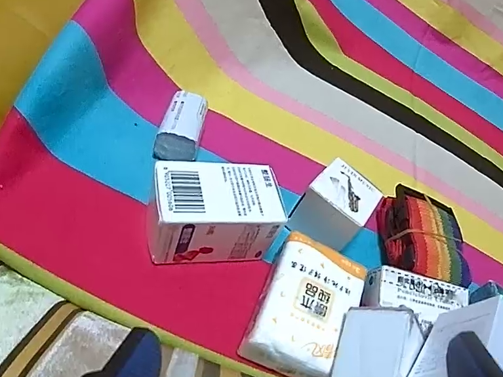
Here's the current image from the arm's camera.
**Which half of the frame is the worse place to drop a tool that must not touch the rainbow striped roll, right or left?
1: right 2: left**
1

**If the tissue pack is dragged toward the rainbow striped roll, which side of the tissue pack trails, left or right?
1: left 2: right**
1

